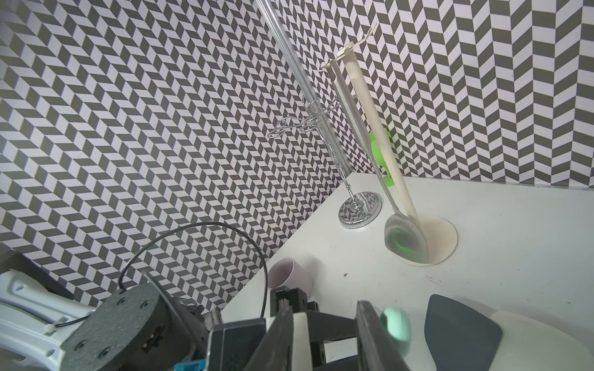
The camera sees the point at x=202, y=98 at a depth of 628 millimetres.
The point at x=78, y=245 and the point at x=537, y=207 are 1048 millimetres apart.
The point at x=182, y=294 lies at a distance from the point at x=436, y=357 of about 704 millimetres.
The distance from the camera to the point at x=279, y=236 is 833 millimetres.
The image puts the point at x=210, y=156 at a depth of 663 millimetres.
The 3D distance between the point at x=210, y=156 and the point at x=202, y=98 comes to 165 millimetres.
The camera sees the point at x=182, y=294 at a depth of 670 millimetres.
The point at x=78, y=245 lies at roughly 525 millimetres from the camera.
